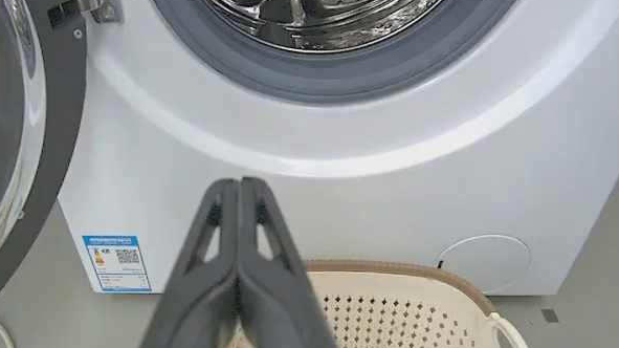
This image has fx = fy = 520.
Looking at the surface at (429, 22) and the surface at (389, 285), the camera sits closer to the surface at (429, 22).
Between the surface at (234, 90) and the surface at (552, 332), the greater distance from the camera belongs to the surface at (552, 332).
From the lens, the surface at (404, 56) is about 48.9 centimeters away.
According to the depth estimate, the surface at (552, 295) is 69.5 centimeters from the camera.
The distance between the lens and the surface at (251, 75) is 49.2 centimeters.
